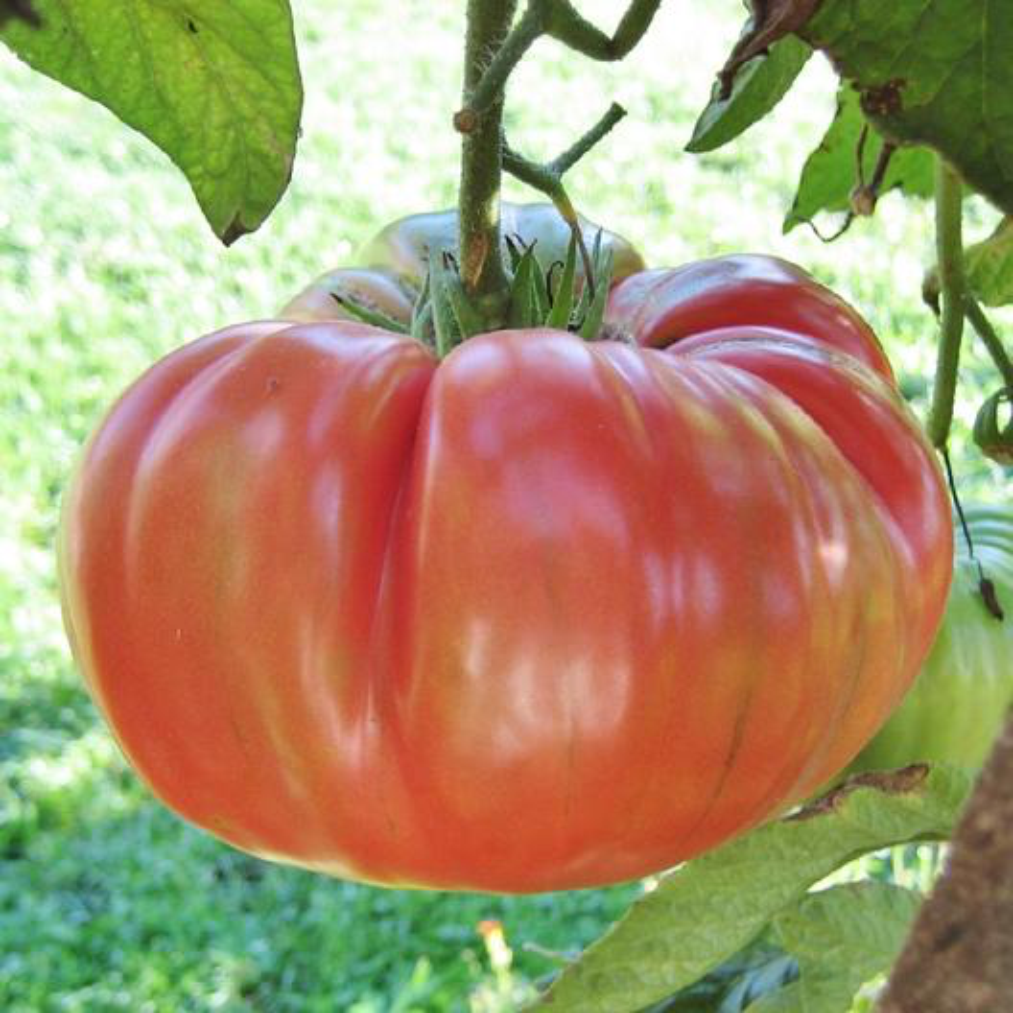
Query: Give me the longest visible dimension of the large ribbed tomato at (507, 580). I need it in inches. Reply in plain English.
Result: close to 4.4in
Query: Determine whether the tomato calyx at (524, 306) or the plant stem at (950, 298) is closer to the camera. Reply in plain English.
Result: The tomato calyx is nearer.
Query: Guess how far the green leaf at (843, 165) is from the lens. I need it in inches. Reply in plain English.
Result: Approximately 18.1in.
